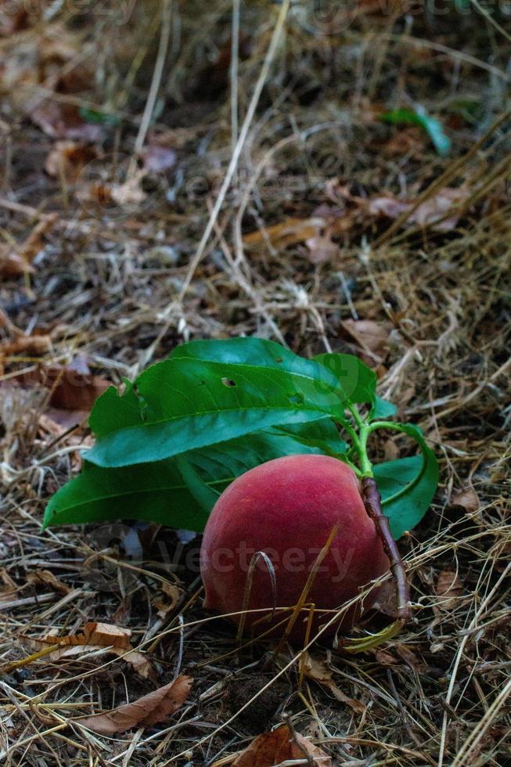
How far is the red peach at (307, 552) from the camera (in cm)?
59.6
